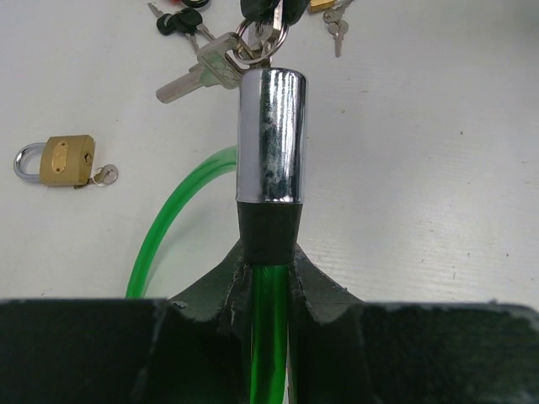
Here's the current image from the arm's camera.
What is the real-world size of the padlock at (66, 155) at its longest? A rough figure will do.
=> 3 in
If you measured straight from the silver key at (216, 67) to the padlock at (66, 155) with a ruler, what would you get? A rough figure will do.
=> 10 in
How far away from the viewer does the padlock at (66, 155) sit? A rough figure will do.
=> 12 in
